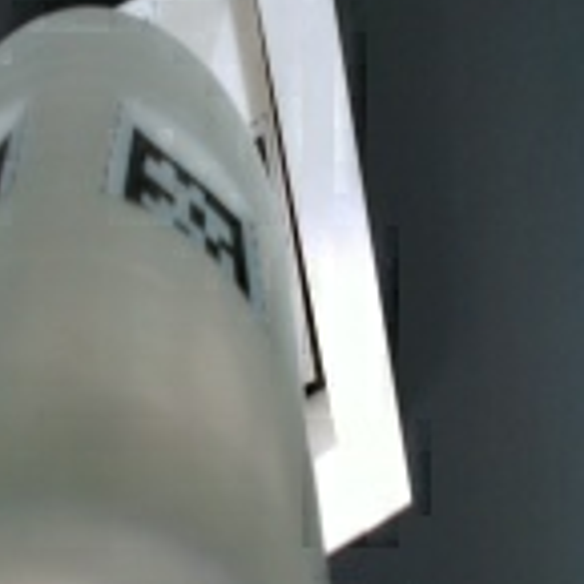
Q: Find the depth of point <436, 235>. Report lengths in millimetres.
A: 225
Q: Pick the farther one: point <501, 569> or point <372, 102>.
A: point <501, 569>
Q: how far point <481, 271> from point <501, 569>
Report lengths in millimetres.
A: 69
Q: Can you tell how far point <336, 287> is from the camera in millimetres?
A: 194
